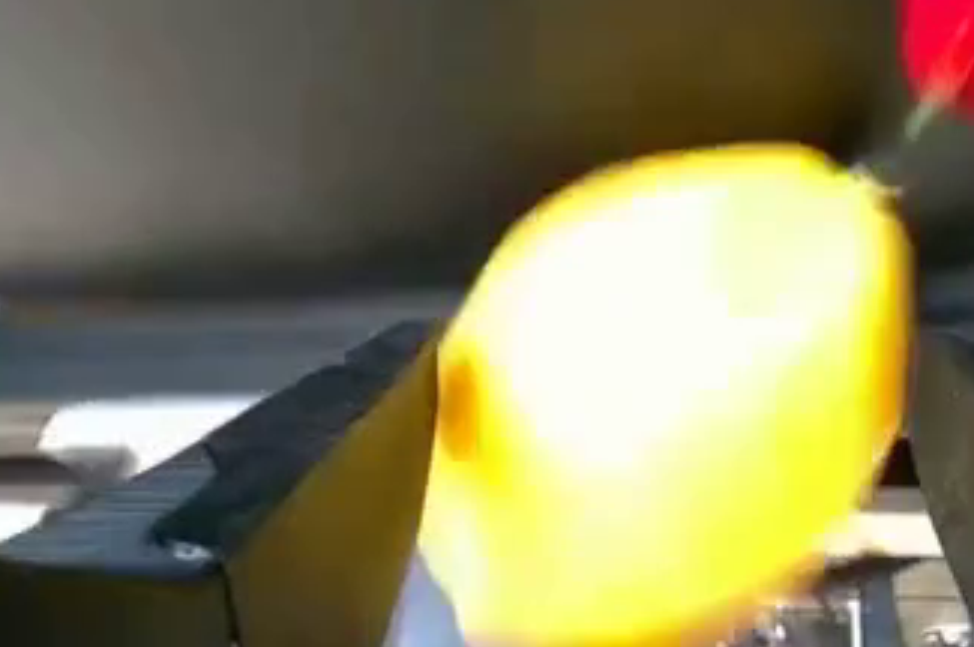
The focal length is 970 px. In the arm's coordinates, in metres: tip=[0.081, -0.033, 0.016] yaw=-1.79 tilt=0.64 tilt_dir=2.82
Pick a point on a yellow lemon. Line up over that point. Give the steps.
Yellow lemon: pixel (663, 408)
Where the gripper would land: (688, 110)
Error right in the image ≈ -0.002 m
Error up in the image ≈ 0.005 m (measured parallel to the ground, though from here the point appears below the landing spot)
Image right, in the arm's axes = (cos(yaw), sin(yaw)) = (cos(-1.79), sin(-1.79)) = (-0.217, -0.976)
Image up, in the arm's axes = (-sin(yaw), cos(yaw)) = (0.976, -0.217)
Move = error right · image right + error up · image up = -0.002 · (-0.217, -0.976) + 0.005 · (0.976, -0.217) = (0.005, 0.001) m
Target = tip + move = (0.081, -0.033) + (0.005, 0.001) = (0.086, -0.032) m
Length of the move = √(0.005² + 0.001²) = 0.005 m
Lined up to begin with (within 0.02 m)? 0.005 < 0.02, so yes
